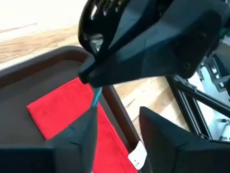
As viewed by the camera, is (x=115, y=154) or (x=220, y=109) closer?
(x=115, y=154)

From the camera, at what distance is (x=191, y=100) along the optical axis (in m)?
0.493

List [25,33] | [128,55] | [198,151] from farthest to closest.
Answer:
[25,33] > [128,55] > [198,151]

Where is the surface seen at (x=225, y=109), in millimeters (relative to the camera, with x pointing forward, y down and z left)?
(395, 55, -271)

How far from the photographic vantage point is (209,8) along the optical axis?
79mm

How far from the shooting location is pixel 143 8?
99mm

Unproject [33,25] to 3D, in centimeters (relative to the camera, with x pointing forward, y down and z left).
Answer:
(26.3, -10.6, 14.2)

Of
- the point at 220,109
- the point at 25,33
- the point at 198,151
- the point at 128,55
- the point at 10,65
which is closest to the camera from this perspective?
the point at 198,151

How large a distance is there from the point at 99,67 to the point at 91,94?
212 millimetres

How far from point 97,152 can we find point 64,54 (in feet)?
0.617

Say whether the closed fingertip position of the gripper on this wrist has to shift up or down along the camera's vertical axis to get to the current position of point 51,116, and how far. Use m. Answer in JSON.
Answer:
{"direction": "down", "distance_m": 0.028}

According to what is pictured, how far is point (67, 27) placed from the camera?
302 mm

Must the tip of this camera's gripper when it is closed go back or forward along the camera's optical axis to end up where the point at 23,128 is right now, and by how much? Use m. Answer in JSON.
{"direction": "forward", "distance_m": 0.117}

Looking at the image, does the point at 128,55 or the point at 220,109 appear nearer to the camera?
the point at 128,55

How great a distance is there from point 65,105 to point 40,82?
5.6 centimetres

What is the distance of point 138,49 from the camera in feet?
0.283

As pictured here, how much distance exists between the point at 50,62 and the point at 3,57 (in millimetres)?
68

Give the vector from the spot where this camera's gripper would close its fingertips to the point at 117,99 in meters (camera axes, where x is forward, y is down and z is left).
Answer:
(0.210, 0.007, -0.001)

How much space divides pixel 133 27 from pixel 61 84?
0.688 ft

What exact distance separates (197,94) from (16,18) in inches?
17.48

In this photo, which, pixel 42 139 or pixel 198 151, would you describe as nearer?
pixel 198 151

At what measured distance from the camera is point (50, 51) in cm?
25.6

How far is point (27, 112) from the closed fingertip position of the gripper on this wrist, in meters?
0.189

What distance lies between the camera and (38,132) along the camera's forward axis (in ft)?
0.782

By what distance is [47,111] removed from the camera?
0.805 ft

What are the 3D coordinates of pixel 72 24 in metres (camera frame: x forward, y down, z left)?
(0.309, -0.124, 0.087)

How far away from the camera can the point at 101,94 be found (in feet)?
1.061
